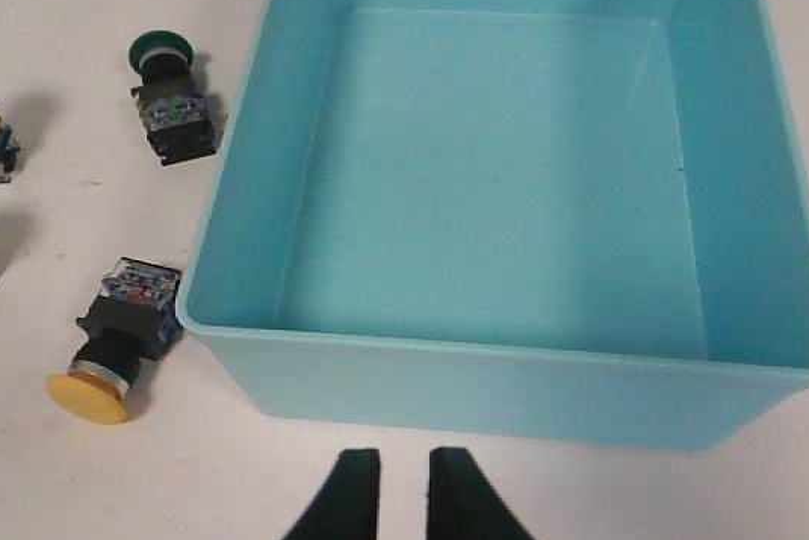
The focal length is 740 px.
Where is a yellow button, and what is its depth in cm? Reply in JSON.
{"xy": [88, 400], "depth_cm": 33.5}
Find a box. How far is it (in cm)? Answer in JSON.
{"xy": [511, 207], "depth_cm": 41.2}
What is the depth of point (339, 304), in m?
0.384
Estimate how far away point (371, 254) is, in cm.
39.8
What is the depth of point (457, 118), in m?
0.445
